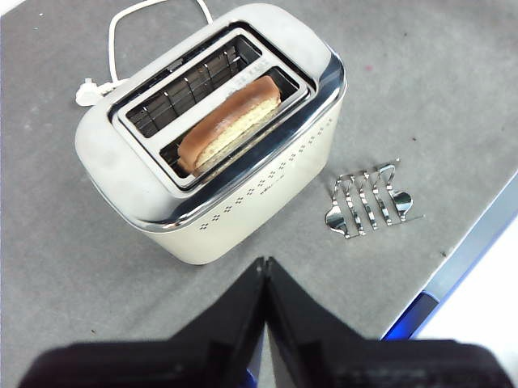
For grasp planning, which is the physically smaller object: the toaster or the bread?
the bread
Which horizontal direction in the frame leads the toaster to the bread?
right
